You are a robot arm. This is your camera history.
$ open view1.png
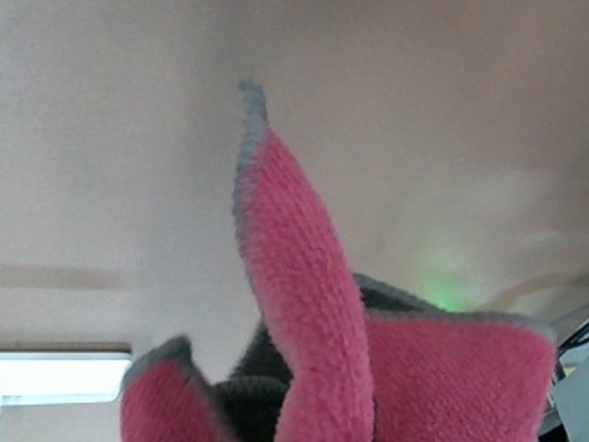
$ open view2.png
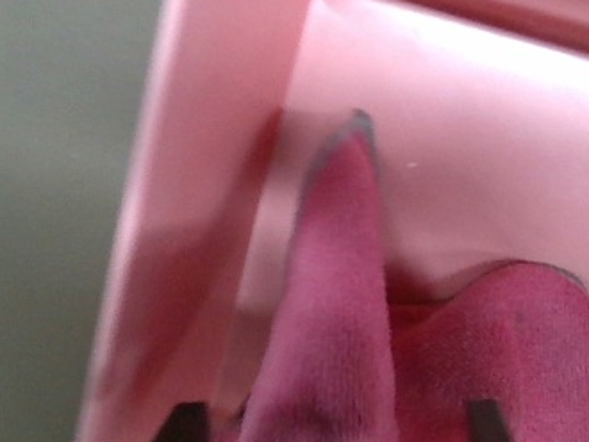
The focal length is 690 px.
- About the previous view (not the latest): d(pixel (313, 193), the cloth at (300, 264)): 0.019 m
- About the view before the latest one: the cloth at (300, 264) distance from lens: 0.130 m
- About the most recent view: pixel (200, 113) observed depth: 0.200 m
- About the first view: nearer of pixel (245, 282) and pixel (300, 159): pixel (300, 159)
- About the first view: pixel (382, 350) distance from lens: 0.174 m
